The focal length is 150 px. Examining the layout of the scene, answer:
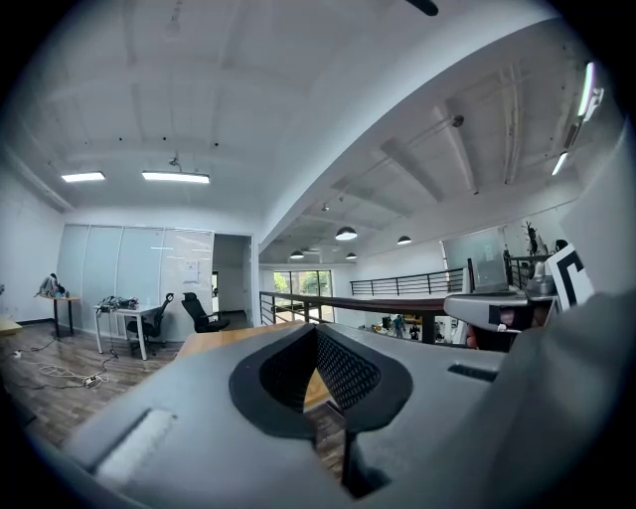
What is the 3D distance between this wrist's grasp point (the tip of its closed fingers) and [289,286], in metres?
7.02

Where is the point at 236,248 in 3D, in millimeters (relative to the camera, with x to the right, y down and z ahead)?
(-3199, -142, 5622)

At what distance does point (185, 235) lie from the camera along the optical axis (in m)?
2.54

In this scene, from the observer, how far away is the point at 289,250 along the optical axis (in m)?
6.49

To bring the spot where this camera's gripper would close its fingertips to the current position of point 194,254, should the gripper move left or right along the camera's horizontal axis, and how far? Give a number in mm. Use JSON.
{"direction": "left", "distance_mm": 2510}

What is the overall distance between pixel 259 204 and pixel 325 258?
11.207ft

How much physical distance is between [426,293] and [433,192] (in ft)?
12.66

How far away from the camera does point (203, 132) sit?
177.4cm

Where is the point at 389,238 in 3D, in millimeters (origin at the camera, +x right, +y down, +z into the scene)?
(3299, -605, 6299)

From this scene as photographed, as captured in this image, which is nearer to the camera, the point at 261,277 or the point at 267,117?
the point at 267,117

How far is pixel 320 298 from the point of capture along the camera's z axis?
140.1 centimetres

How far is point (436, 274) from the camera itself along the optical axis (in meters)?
4.82

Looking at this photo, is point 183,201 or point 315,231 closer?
point 183,201

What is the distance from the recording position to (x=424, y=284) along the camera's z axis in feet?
16.95

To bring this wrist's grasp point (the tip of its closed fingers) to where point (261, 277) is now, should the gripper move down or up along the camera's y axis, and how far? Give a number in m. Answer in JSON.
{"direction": "down", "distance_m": 1.050}

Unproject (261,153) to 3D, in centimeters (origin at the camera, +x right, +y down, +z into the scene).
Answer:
(-104.4, -191.5, 252.6)

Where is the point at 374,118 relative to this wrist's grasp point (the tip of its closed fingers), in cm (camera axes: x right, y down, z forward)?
(40.6, -99.1, 69.9)

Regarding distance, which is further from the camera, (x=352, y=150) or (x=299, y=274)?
(x=299, y=274)

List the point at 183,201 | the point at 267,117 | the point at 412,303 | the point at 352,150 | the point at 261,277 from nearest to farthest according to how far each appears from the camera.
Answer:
the point at 412,303 < the point at 352,150 < the point at 267,117 < the point at 183,201 < the point at 261,277

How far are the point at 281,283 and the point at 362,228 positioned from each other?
4.29 metres

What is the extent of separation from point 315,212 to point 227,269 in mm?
4082

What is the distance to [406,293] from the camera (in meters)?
5.72

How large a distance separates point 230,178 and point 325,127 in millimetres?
2578

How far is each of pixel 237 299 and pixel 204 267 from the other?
10.639ft

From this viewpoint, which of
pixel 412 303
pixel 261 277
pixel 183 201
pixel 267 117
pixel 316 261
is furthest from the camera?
pixel 316 261

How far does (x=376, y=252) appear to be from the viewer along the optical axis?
6824 millimetres

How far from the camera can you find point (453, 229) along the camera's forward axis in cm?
426.6
